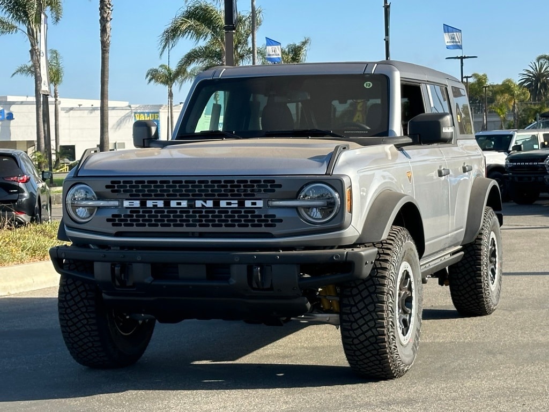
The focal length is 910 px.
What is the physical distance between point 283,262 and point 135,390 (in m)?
1.34

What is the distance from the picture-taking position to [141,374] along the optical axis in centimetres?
612

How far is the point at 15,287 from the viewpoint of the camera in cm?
991

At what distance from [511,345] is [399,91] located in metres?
2.07

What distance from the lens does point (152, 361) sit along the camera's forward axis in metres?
6.54

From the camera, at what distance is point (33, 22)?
144 ft

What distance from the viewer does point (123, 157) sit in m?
5.77

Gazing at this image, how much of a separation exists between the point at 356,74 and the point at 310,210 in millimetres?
2108

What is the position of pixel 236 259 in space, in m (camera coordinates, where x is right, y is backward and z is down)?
(-0.22, -5.16, 0.30)

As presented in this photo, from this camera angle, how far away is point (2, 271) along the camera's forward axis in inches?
390

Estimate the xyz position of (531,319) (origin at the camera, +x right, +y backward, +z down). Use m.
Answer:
(2.19, -7.79, 0.97)

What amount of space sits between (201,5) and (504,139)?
19.0 meters

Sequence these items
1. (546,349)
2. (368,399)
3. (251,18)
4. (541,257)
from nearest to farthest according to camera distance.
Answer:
1. (368,399)
2. (546,349)
3. (541,257)
4. (251,18)

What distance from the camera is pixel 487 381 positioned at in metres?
5.69

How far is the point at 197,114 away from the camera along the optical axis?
284 inches

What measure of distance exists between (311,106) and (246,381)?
219cm

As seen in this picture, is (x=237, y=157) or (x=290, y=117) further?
(x=290, y=117)

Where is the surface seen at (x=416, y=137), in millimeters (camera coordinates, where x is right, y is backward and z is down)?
(1027, -6617, -493)

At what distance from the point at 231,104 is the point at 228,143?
0.97 metres

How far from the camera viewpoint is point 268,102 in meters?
6.99

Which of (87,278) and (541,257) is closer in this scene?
(87,278)

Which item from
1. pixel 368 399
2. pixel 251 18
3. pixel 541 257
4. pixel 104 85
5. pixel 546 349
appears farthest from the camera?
pixel 251 18

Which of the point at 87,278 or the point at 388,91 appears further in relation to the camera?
the point at 388,91
